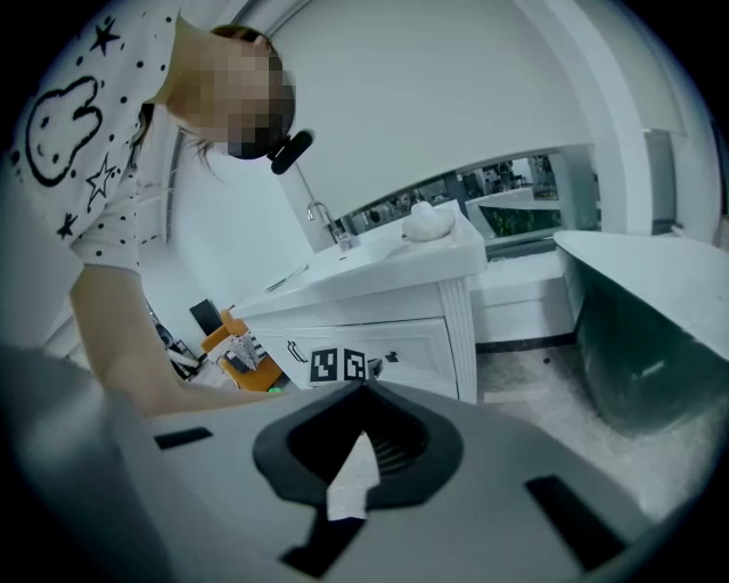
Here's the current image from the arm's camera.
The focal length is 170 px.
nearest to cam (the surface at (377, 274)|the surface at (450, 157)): the surface at (377, 274)
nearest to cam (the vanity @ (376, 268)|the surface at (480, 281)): the vanity @ (376, 268)
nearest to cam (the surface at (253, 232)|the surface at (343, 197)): the surface at (343, 197)
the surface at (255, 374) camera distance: 101.1 centimetres
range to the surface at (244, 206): 100.8 centimetres
